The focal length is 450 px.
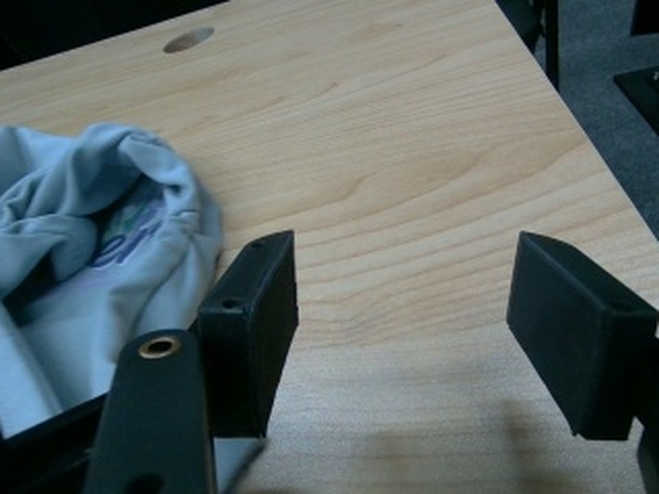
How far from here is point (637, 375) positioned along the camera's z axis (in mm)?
66

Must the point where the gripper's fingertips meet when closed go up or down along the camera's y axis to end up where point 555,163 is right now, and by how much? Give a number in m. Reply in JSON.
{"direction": "up", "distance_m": 0.039}

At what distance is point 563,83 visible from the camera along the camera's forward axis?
130.6 cm

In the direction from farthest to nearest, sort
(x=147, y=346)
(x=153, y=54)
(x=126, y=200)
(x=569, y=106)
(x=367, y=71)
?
(x=569, y=106)
(x=153, y=54)
(x=367, y=71)
(x=126, y=200)
(x=147, y=346)

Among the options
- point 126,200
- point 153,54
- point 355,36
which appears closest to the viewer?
point 126,200

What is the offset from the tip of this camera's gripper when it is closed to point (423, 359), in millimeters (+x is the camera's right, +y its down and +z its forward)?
(11, 27, 20)

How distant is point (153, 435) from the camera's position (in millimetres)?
54

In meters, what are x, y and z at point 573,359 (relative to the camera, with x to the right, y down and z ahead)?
(0.042, 0.019, 0.073)

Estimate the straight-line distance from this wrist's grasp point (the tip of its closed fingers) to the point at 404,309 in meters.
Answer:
0.037

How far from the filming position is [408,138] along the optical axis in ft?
0.680

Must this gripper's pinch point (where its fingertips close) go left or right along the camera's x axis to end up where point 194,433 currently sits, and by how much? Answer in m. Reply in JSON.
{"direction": "left", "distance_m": 0.033}

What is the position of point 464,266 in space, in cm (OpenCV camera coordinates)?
(4.6, 0.7, 14.9)

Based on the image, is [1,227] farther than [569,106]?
No

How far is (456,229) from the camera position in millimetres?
161

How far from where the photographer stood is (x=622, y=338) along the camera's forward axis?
0.214ft

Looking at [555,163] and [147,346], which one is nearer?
[147,346]

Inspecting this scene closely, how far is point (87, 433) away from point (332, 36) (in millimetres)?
310

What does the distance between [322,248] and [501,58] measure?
0.149 meters

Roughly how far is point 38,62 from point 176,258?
1.578ft

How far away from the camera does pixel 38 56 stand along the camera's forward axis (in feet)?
4.870

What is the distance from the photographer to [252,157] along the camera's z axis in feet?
0.779

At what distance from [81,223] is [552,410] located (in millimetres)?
199

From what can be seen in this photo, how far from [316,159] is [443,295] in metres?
0.104

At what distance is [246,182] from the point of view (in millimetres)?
224

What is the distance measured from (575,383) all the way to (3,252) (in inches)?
8.02

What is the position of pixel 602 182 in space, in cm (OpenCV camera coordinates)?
(9.9, -2.4, 15.6)

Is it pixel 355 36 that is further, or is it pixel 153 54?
pixel 153 54
